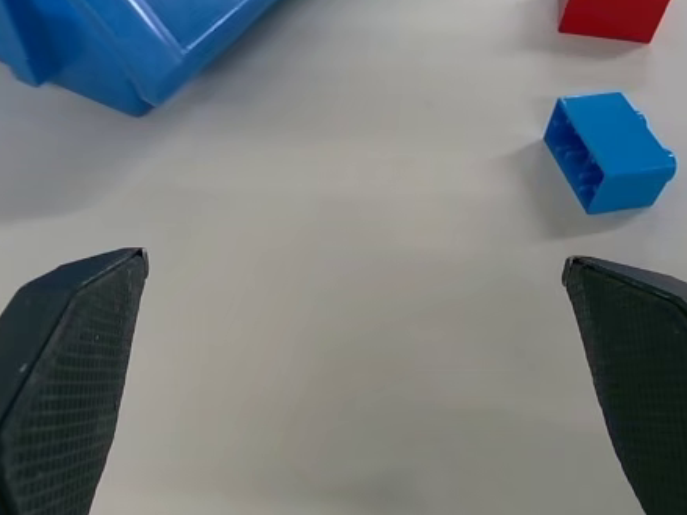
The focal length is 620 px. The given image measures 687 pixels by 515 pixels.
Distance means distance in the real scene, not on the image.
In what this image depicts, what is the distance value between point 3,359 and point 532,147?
0.159 meters

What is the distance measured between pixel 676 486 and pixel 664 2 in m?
0.189

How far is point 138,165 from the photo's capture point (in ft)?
0.581

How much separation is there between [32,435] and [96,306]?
0.068 feet

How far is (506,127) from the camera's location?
190 millimetres

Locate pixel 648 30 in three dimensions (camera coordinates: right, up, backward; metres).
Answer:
(0.106, 0.080, -0.216)

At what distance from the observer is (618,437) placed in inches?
3.47

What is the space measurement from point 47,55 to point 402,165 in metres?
0.115

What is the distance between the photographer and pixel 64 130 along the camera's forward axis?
0.185 m

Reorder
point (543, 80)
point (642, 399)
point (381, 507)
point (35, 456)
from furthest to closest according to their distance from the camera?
1. point (543, 80)
2. point (381, 507)
3. point (642, 399)
4. point (35, 456)

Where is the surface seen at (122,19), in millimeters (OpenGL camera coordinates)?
(-57, 61, -154)

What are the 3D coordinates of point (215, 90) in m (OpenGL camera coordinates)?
(-0.042, 0.055, -0.199)

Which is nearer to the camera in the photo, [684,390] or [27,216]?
[684,390]

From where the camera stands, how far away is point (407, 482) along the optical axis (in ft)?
0.384

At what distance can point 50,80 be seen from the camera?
7.83 inches

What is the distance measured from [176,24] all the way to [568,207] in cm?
11.8

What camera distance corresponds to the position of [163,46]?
158 millimetres

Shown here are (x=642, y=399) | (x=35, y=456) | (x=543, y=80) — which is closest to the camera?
(x=35, y=456)

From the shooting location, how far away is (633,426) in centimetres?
8.4

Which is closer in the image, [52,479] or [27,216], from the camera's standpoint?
[52,479]

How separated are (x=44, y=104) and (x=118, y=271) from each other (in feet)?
0.445

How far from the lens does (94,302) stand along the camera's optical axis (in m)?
0.077

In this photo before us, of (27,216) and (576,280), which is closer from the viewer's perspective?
(576,280)
